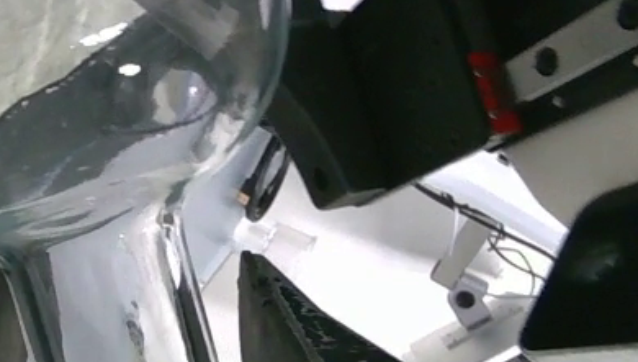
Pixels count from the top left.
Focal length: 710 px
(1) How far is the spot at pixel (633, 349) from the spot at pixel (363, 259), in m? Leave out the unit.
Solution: 1.136
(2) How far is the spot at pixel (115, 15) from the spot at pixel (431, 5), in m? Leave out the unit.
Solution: 0.085
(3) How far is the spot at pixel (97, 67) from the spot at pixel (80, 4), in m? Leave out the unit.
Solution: 0.011
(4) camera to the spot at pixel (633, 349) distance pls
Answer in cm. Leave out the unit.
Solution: 12.5
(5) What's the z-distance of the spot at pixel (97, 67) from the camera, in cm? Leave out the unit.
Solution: 11.1
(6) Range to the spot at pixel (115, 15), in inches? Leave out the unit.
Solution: 4.4
